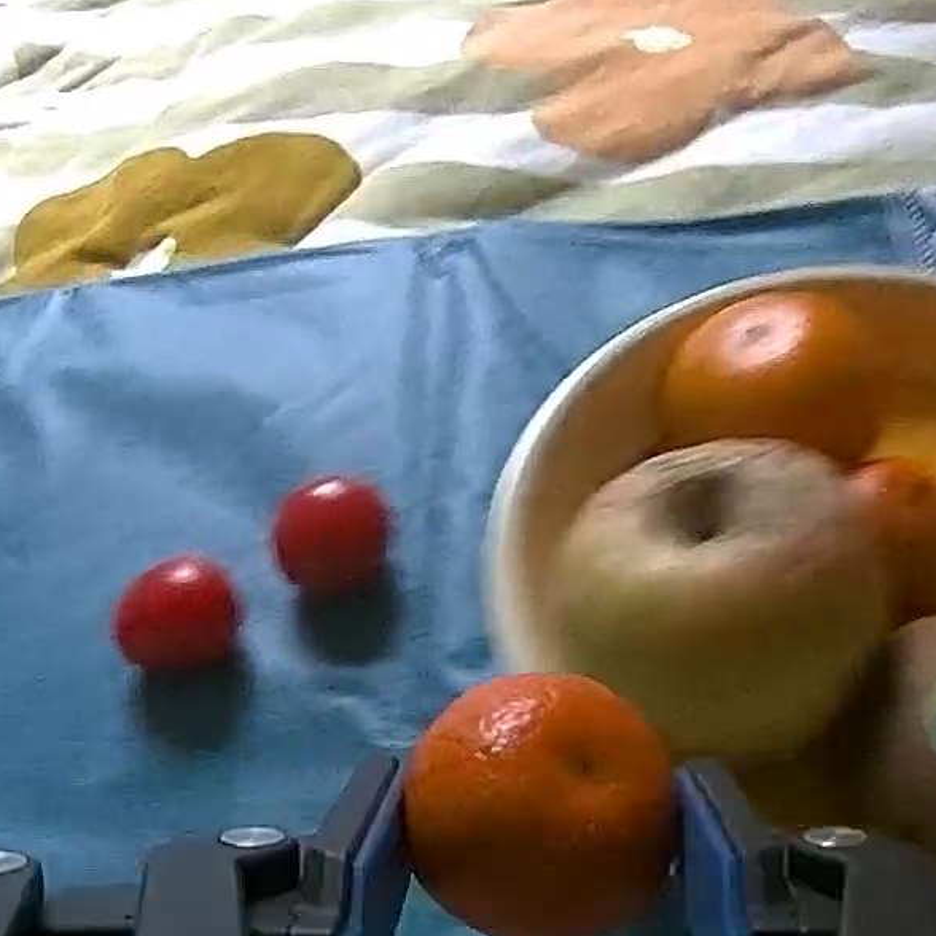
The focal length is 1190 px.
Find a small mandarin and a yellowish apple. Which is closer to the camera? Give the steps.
Small mandarin: at (543, 807), depth ~ 12.5 cm
Yellowish apple: at (710, 592), depth ~ 23.2 cm
Depths: 12.5 < 23.2
Closer to the camera: small mandarin
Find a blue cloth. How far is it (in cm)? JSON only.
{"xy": [8, 479], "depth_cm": 36.5}
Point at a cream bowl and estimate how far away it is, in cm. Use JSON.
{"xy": [518, 545], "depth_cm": 28.6}
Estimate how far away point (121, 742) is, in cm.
29.7
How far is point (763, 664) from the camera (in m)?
0.230
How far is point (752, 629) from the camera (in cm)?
22.9
